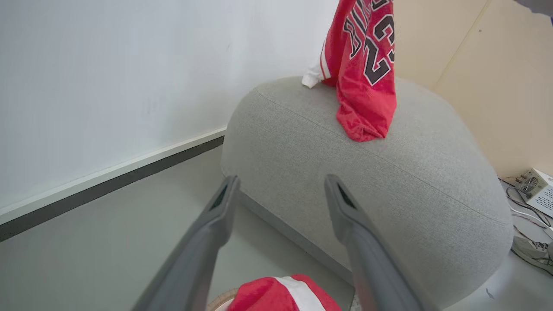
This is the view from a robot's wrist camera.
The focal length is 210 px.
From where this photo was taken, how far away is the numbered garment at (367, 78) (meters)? About 0.338 meters
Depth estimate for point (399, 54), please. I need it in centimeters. About 130.0 centimeters
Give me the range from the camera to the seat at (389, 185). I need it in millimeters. About 325 millimeters
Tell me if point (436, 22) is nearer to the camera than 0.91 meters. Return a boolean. False
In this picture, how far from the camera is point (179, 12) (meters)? About 0.426 meters
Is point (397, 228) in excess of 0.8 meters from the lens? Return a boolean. False
